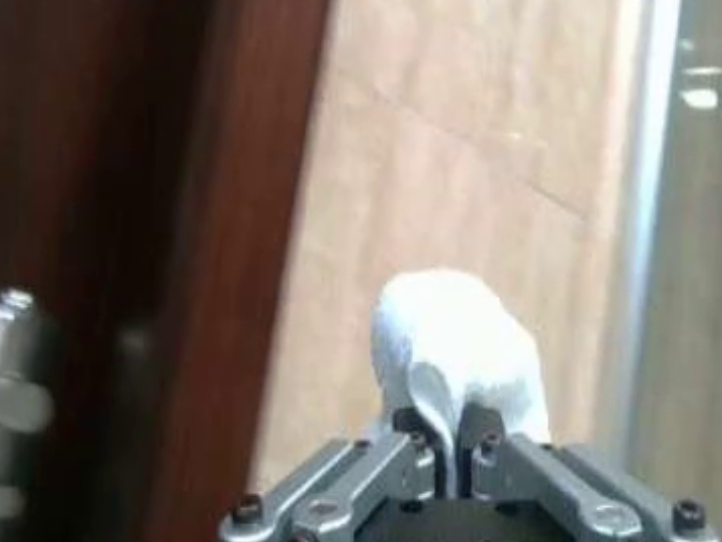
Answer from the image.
Query: How far off is the towel near [456, 352] from the surface at [320, 154] in cm? Answer in JSON.
Result: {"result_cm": 31.3}
Query: If you stretched a string from the surface at [53, 356] straight to the surface at [686, 354], how long would it be in cm? Answer in JSON.
Result: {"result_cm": 67.7}
Query: From this vantage point, how far off is the surface at [29, 261] in cm? Answer in JSON.
Result: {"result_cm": 45.7}
Query: What distance is the towel near [456, 352] from the camera at in cm? Answer in JSON.
Result: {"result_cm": 19.4}
